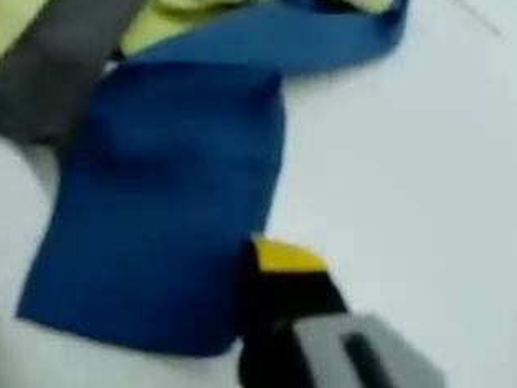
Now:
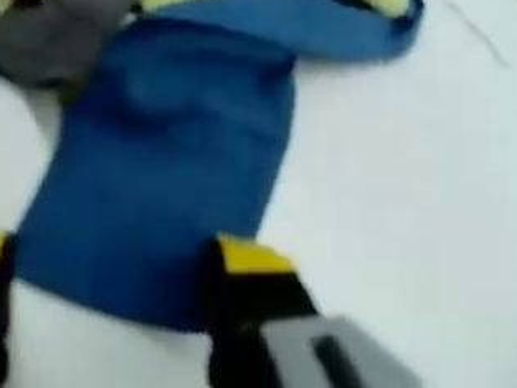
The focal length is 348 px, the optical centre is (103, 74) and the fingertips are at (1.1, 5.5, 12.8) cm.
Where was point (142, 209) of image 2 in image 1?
[144, 249]
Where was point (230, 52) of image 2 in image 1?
[214, 83]
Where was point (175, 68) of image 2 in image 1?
[161, 109]
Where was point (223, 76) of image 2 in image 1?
[210, 109]
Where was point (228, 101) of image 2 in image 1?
[217, 134]
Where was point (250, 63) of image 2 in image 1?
[235, 91]
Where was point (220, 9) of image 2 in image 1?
[200, 41]
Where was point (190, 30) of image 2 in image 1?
[172, 69]
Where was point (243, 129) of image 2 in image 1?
[234, 160]
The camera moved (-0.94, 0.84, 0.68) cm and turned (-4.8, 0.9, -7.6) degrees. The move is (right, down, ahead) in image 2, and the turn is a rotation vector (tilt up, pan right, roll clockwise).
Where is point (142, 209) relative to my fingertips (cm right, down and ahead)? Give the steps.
Same point in image 1: (144, 249)
Lens distortion: large, but it mostly cancels out here
Corrected for the turn = (144, 249) rotated by (4.8, -0.9, 7.6) degrees = (116, 217)
Disparity in x = 116 - 142 = -26 px
Pixels from centre = 116 - 103 = 13 px
Depth = (focal length * move right - pixels from centre * move ahead) / disparity = (348 * (-0.94) - 13 * 0.68) / (-26) = (-327.12 - 8.84) / (-26) = -335.96 / (-26) = 12.9 cm
Right of the camera ~ 1.5 cm
Down from the camera ~ 5.3 cm
From the fingertips = (right, down, depth) - fingertips = (1.5, 5.3, 12.9) - (1.1, 5.5, 12.8) = (0.4, -0.2, 0.1) cm
Between the fingers? yes
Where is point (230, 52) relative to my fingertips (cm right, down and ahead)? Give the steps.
Same point in image 1: (214, 83)
Lens distortion: too large to triangulate
Depth by eye ~ 15.2 cm
Right of the camera ~ 5.8 cm
Down from the camera ~ -1.0 cm
From the fingertips = (right, down, depth) - fingertips = (5.8, -1.0, 15.2) - (1.1, 5.5, 12.8) = (4.7, -6.5, 2.4) cm
Between the fingers? no
